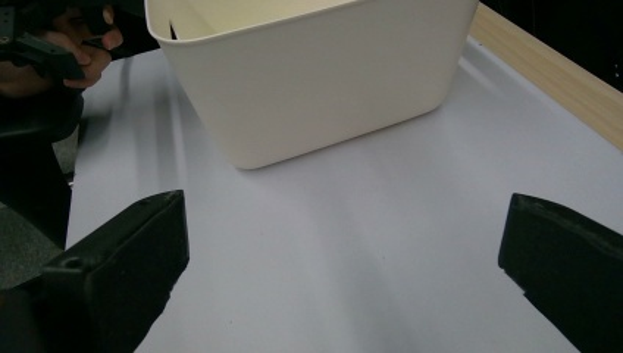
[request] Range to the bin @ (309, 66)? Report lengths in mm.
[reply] 233 millimetres
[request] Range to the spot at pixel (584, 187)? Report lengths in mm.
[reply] 272 millimetres
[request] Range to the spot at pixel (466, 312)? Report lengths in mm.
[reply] 223 millimetres
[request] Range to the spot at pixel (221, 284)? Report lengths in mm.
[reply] 254 millimetres
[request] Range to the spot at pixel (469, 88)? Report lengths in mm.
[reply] 357 millimetres
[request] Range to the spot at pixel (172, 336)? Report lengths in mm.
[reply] 235 millimetres
